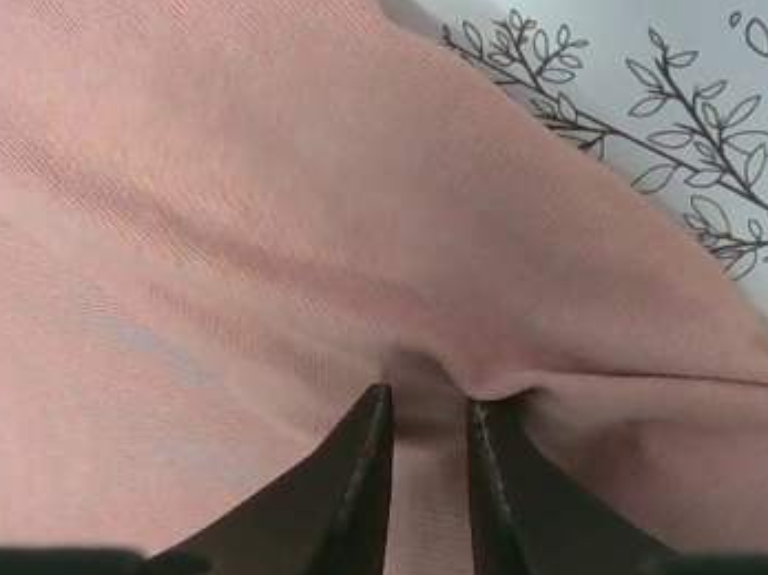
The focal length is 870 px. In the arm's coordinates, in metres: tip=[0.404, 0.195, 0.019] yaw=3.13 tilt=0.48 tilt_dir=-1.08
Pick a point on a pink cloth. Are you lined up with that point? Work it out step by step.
Pink cloth: at (105, 191)
Where the gripper would land: (432, 395)
Error right in the image ≈ -0.056 m
Error up in the image ≈ 0.033 m
Image right, in the arm's axes = (cos(yaw), sin(yaw)) = (cos(3.13), sin(3.13)) = (-1.000, 0.012)
Image up, in the arm's axes = (-sin(yaw), cos(yaw)) = (-0.012, -1.000)
Move = error right · image right + error up · image up = -0.056 · (-1.000, 0.012) + 0.033 · (-0.012, -1.000) = (0.056, -0.034) m
Target = tip + move = (0.404, 0.195) + (0.056, -0.034) = (0.460, 0.161) m
Distance to move = √(0.056² + (-0.034)²) = 0.066 m
Lined up (within 0.02 m)? 0.066 ≥ 0.02, so no
